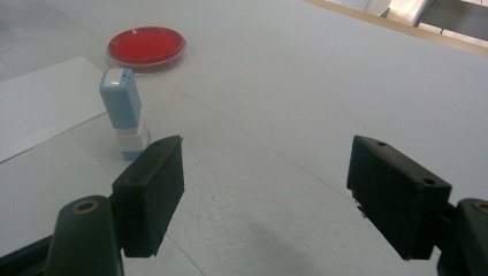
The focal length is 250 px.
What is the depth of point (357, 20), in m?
0.370
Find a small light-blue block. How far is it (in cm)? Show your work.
Location: (119, 93)
Edges: (113, 69), (128, 128)
Apparent span = sqrt((128 - 113)^2 + (128 - 69)^2) = 61 px
Real span: about 3.5 cm
Distance = focal length * real span / apparent span = 250 * 3.5 / 61 = 14.3 cm
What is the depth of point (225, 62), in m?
0.269
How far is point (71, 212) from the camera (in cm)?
6.1
